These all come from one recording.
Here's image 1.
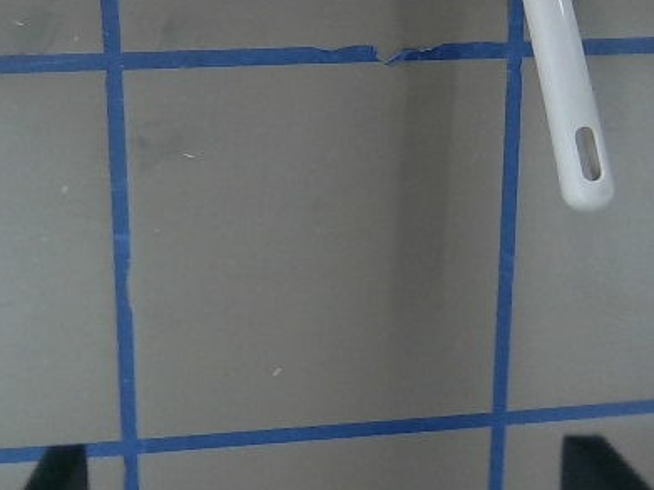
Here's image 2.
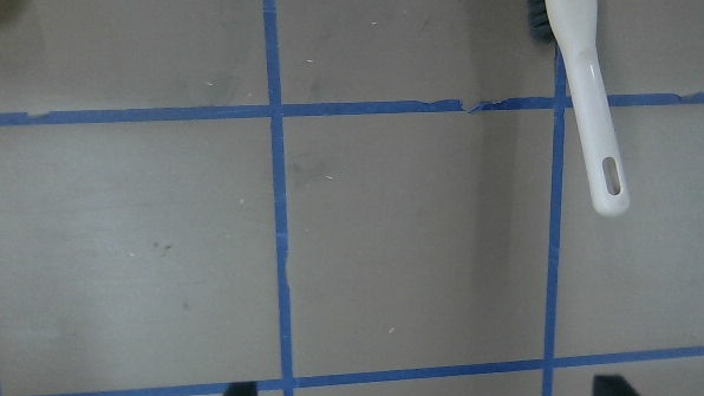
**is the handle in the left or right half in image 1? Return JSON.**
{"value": "right"}

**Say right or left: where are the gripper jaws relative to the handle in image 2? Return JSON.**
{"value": "left"}

